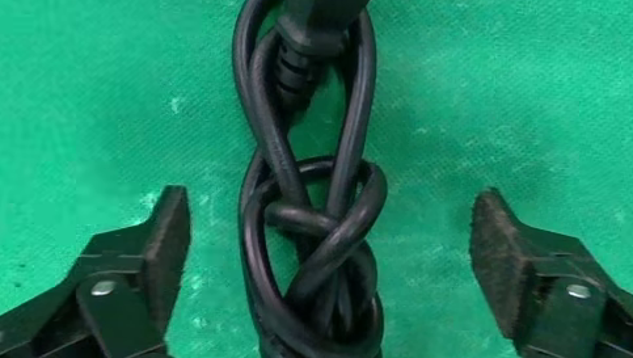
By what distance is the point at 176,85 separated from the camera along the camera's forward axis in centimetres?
17.1

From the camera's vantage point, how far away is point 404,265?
188mm

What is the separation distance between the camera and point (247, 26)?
155 millimetres

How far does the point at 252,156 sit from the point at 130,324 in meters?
0.070

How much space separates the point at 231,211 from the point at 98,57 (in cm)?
6.2

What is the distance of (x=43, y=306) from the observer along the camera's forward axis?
110 millimetres

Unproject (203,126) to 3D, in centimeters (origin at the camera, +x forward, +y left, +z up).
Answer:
(17.5, 3.5, 1.6)

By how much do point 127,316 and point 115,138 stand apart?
0.084m

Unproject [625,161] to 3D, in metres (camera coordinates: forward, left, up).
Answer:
(0.178, -0.095, 0.005)

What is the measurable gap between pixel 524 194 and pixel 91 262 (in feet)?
0.424

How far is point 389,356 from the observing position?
7.74 inches

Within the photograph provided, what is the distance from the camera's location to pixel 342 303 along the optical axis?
15.5cm

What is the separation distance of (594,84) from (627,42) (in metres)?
0.014

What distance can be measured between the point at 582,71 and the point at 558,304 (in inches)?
3.41

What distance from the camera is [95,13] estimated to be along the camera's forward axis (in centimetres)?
16.5

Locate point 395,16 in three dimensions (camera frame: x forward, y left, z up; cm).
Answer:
(16.8, -2.3, 4.7)

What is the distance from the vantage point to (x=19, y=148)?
174 millimetres

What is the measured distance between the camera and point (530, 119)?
6.88 inches
